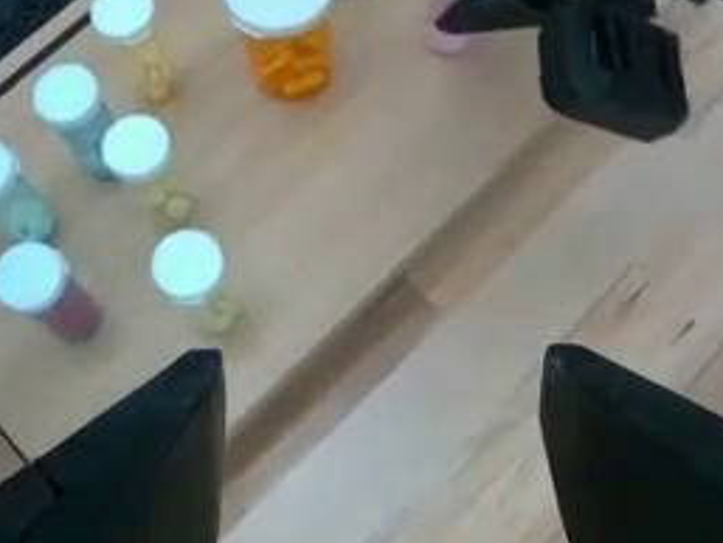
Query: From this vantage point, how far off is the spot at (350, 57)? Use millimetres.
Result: 429
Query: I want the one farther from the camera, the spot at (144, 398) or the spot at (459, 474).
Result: spot at (459, 474)
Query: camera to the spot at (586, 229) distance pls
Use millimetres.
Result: 448
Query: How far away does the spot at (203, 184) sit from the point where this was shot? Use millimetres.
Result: 409
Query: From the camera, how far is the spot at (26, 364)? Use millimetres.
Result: 383
